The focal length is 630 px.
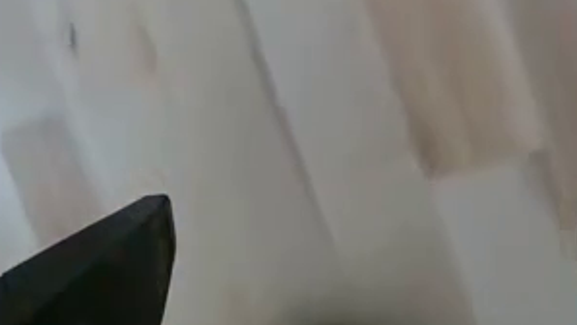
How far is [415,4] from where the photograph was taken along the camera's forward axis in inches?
8.39

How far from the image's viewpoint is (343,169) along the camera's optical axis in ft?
0.773

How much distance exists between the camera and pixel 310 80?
23.2 centimetres

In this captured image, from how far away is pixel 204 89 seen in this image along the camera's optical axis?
0.810 feet

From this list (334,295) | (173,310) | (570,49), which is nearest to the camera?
(570,49)

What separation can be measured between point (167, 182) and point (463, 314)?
0.126 meters

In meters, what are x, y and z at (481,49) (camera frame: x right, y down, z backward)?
(0.066, -0.038, -0.210)

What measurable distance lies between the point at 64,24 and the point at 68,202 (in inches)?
3.01

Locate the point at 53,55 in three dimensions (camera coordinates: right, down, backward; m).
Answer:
(-0.098, -0.045, -0.266)

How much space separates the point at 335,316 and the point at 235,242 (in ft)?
0.161

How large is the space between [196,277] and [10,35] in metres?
0.129

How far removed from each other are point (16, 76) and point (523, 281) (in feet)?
0.726

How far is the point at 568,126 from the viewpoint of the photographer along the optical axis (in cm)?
20.6

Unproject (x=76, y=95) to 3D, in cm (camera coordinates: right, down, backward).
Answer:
(-8.8, -2.8, -26.7)

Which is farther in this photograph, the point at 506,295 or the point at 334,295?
the point at 334,295

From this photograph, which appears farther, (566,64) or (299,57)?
(299,57)

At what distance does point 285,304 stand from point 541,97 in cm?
12.6

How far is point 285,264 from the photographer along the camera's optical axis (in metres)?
0.252

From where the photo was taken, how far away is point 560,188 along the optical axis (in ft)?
0.694

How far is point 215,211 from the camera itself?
0.257 meters

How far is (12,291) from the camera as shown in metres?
0.074

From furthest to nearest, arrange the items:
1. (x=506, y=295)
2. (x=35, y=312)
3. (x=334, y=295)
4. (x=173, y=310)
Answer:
(x=173, y=310)
(x=334, y=295)
(x=506, y=295)
(x=35, y=312)

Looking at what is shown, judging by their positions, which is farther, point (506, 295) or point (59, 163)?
point (59, 163)
